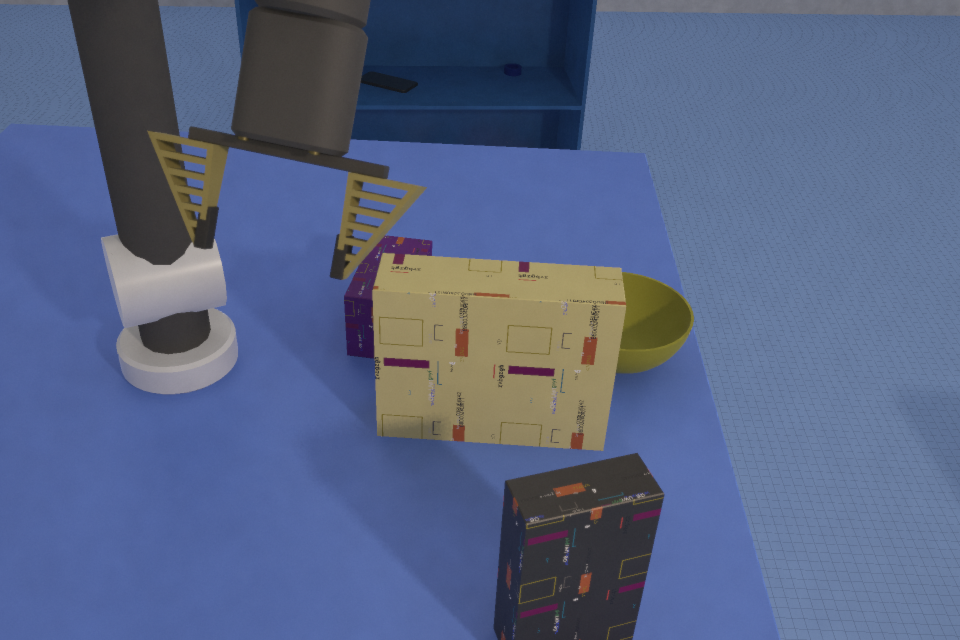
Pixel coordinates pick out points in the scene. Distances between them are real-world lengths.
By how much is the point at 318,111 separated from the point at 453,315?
40.0 cm

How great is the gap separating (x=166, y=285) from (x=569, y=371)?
38.1 centimetres

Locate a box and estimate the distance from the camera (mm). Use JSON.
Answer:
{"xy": [576, 551], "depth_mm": 622}

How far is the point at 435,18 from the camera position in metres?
2.513

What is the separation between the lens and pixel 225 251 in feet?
3.746

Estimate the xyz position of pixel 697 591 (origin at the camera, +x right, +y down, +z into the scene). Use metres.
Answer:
(0.176, 0.220, 0.751)

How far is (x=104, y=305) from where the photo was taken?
103.9 centimetres

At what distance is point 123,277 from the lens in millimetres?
846

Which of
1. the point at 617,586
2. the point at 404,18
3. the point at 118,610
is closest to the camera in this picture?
the point at 617,586

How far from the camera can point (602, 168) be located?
1371 mm

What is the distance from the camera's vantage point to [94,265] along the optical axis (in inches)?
43.50

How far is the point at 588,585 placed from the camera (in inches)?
25.54

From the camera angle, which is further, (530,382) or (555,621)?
(530,382)

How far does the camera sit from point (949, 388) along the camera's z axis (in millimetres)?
2015

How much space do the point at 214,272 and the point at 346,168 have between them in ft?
1.626

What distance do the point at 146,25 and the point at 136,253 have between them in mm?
210

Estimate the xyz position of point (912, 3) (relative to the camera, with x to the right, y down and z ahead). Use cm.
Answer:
(195.7, -143.2, 419.8)
